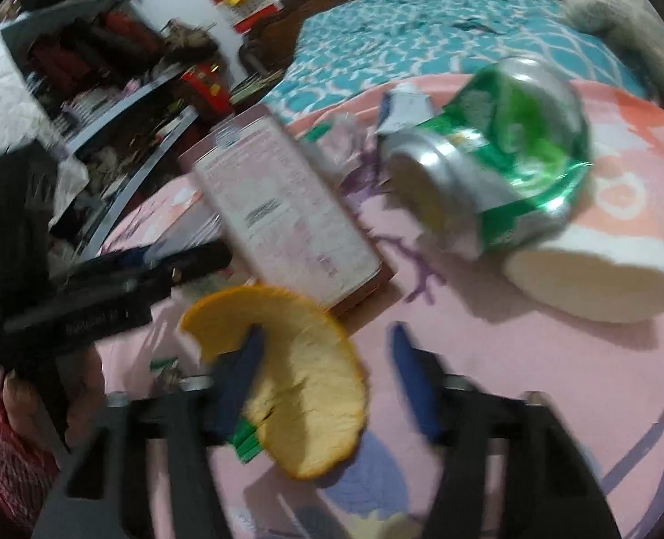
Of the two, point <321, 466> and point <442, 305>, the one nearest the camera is point <321, 466>.
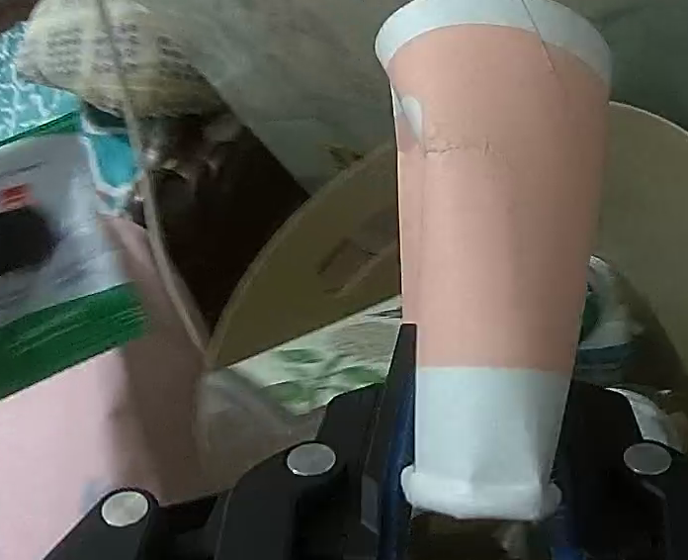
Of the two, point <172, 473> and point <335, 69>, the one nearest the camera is point <172, 473>.
